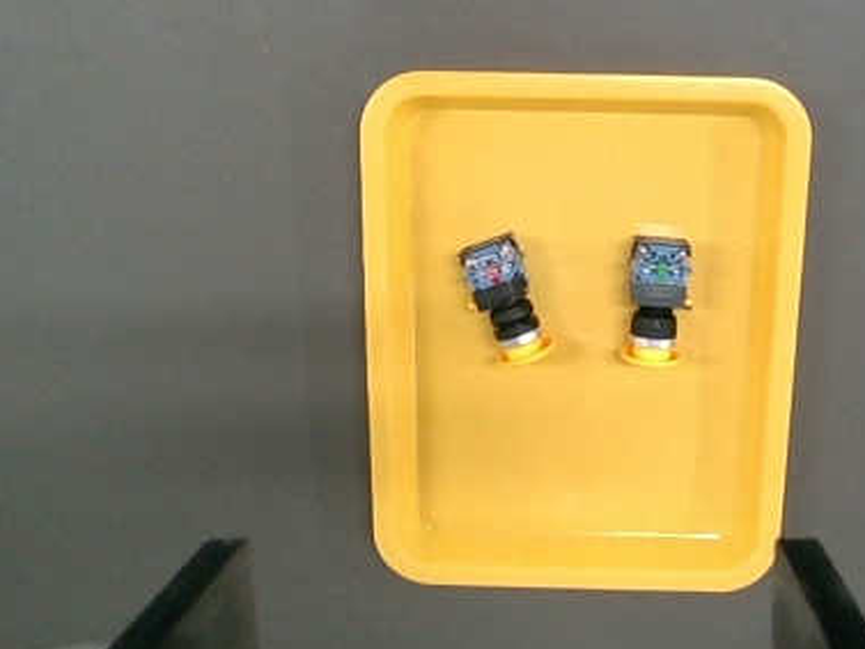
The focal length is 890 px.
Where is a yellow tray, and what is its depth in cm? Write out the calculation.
Location: (565, 471)
Edges: (575, 585), (587, 76)
Apparent span = sqrt((587 - 575)^2 + (585 - 76)^2) = 509 px
True span: about 33.0 cm
Distance from the camera = focal length * true span / apparent span = 890 * 33.0 / 509 = 57.7 cm
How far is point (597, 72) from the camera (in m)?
0.54
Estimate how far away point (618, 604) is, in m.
0.62
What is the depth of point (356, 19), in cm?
53.5
